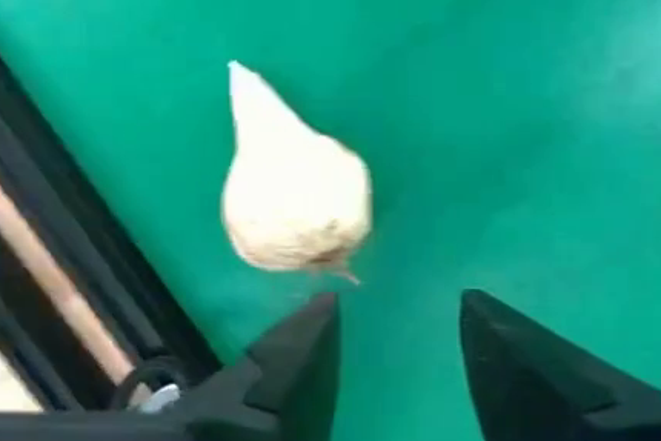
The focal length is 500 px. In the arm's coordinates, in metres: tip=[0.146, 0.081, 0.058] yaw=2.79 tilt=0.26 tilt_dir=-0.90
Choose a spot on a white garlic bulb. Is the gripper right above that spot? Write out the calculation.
White garlic bulb: at (298, 183)
Going straight down, the gripper lands at: (433, 244)
Error right in the image ~ -0.036 m
Error up in the image ~ 0.025 m
Image right, in the arm's axes = (cos(yaw), sin(yaw)) = (cos(2.79), sin(2.79)) = (-0.939, 0.344)
Image up, in the arm's axes = (-sin(yaw), cos(yaw)) = (-0.344, -0.939)
Move = error right * image right + error up * image up = -0.036 * (-0.939, 0.344) + 0.025 * (-0.344, -0.939) = (0.025, -0.036) m
New position = tip + move = (0.146, 0.081) + (0.025, -0.036) = (0.171, 0.045) m
Length of the move = sqrt(0.025**2 + (-0.036)**2) = 0.044 m
Lined up (within 0.02 m)? 0.044 >= 0.02, so no
